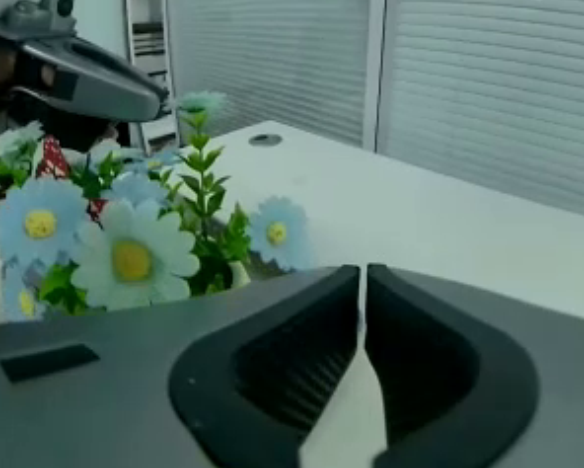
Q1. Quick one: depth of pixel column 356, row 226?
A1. 35.7 centimeters

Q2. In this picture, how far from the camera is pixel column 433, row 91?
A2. 46.6 centimeters

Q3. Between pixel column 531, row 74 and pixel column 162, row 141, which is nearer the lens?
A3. Pixel column 531, row 74

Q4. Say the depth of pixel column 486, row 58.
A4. 36.0 centimeters

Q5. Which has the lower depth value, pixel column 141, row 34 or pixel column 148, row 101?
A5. Pixel column 148, row 101

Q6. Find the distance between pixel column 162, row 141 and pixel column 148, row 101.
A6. 245.9 centimeters

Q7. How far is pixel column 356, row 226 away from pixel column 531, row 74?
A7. 37.2 centimeters

